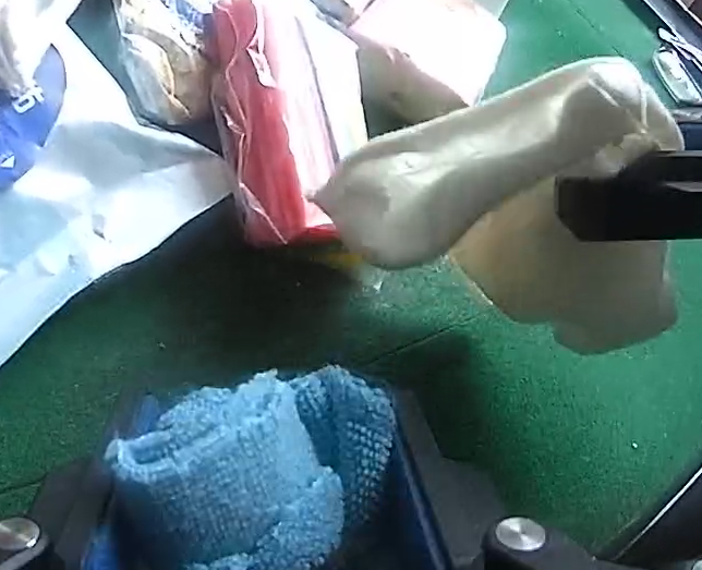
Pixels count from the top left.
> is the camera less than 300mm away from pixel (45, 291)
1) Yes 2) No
1) Yes
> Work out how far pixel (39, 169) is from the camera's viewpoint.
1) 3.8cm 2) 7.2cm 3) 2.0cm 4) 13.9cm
4) 13.9cm
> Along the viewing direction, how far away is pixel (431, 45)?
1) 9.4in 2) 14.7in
1) 9.4in
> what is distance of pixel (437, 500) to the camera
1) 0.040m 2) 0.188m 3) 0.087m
3) 0.087m
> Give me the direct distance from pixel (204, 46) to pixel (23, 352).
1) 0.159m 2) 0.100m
2) 0.100m
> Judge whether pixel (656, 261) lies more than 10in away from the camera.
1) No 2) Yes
1) No
